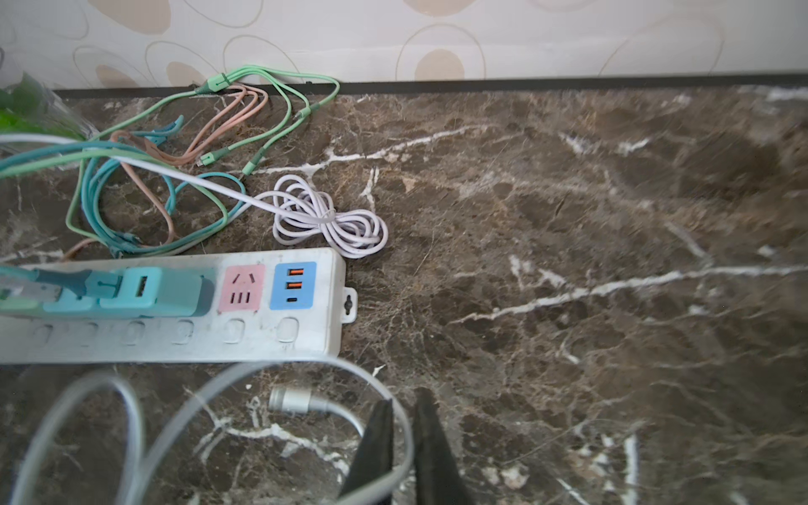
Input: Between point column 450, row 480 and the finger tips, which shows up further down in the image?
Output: Point column 450, row 480 is further down in the image.
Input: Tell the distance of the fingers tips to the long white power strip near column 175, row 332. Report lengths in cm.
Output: 20.8 centimeters in a straight line.
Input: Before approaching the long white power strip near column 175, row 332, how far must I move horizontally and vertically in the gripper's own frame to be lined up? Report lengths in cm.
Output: The gripper should go 17.2 centimeters left and 5.8 centimeters down.
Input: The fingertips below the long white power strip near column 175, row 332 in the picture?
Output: Yes.
